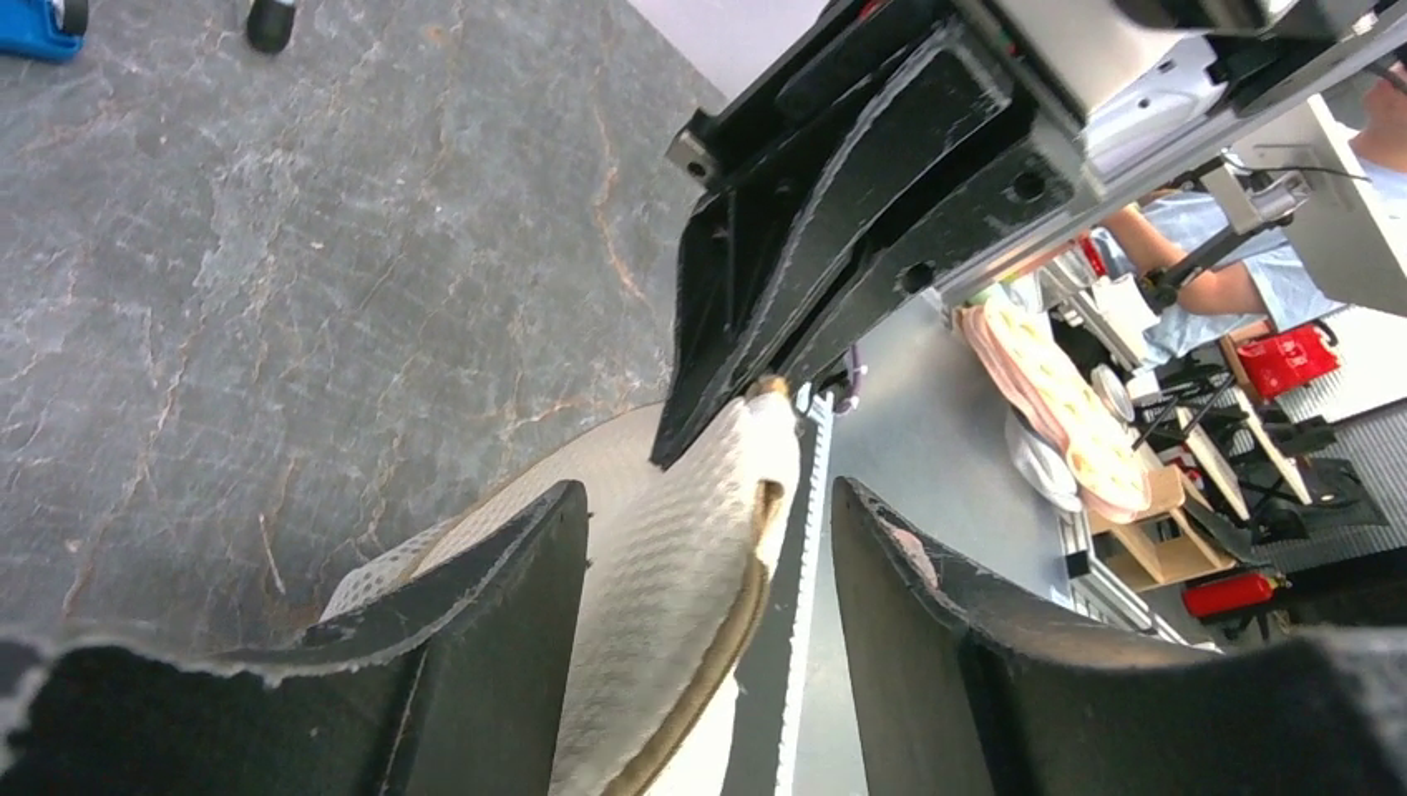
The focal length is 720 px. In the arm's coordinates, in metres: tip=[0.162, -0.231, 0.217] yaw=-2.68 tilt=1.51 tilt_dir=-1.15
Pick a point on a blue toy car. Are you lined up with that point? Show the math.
Blue toy car: at (55, 40)
Spot straight below the gripper: (696, 495)
Gap right in the picture ≈ -0.199 m
Gap up in the picture ≈ 0.224 m
Picture right, in the arm's axes = (cos(yaw), sin(yaw)) = (cos(-2.68), sin(-2.68)) = (-0.895, -0.445)
Picture up, in the arm's axes = (-sin(yaw), cos(yaw)) = (0.445, -0.895)
Move = gap right · picture right + gap up · picture up = -0.199 · (-0.895, -0.445) + 0.224 · (0.445, -0.895) = (0.278, -0.112) m
Goal = tip + move = (0.162, -0.231) + (0.278, -0.112) = (0.440, -0.343) m
Length of the move = √(0.278² + (-0.112)²) = 0.300 m
Lined up (within 0.02 m)? 0.300 ≥ 0.02, so no
